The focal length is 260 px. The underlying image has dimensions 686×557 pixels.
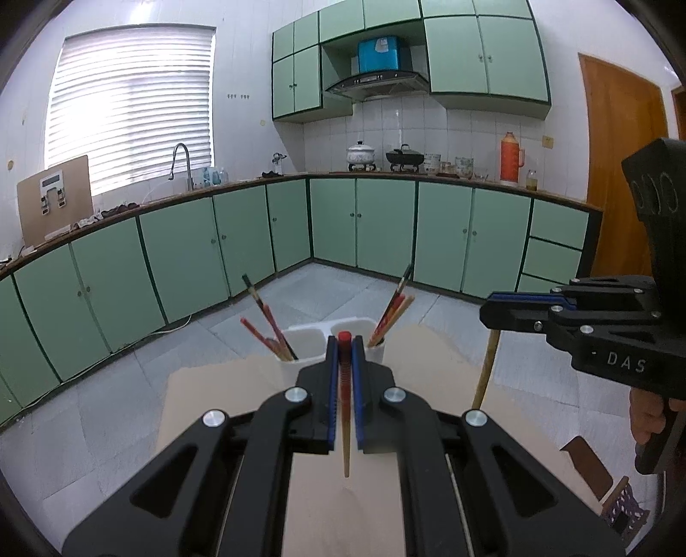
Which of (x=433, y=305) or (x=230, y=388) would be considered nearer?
(x=230, y=388)

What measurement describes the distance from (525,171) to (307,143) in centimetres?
211.0

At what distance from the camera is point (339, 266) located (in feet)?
7.19

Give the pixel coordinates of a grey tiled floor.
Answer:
[107,399]

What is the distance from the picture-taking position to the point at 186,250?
1329 mm

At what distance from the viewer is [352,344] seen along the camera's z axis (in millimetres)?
110

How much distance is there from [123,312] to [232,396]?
122.4cm

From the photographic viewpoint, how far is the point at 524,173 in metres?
1.46

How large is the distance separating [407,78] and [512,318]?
71.50 inches

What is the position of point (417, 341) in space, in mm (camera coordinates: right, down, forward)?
(151, 123, 517)

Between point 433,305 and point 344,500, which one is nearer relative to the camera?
point 344,500

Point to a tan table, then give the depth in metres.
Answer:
(240, 386), 0.410 metres

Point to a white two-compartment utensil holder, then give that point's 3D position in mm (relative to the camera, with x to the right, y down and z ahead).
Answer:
[309, 339], at (-50, 82, 370)

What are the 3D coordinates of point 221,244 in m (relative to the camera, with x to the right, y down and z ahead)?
(-0.760, -0.232, 1.510)

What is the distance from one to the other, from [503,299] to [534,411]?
1.09 meters

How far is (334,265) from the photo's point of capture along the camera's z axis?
2220mm

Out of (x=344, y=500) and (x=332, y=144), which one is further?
(x=332, y=144)

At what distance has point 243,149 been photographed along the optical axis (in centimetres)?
198.1

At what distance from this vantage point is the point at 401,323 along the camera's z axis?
142.1 cm

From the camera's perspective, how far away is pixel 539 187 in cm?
142.6

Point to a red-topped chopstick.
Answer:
(345, 437)
